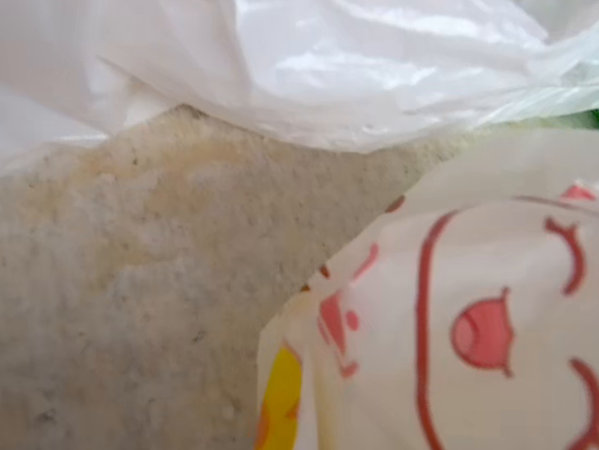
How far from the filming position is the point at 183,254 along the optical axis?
0.531ft

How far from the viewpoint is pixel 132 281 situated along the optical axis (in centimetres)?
15.0

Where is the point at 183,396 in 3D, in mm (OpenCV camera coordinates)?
(-30, 42, 142)

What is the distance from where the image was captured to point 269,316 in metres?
0.166

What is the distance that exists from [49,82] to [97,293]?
5.2 cm

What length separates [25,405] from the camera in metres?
0.123

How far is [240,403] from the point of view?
5.85 inches

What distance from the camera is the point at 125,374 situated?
13.8cm

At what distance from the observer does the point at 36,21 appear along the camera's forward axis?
106 mm

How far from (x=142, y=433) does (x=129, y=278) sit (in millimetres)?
39

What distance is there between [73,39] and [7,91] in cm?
2.5

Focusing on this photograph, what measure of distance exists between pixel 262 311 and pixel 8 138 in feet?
0.262

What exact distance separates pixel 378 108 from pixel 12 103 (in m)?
0.082

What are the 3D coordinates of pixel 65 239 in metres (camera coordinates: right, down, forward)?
(-0.062, 0.004, 0.147)

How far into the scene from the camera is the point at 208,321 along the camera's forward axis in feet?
0.511

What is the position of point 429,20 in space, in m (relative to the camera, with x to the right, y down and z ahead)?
(0.027, -0.039, 0.118)

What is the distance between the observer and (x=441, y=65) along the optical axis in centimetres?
12.5

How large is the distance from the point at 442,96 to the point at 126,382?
0.101 m
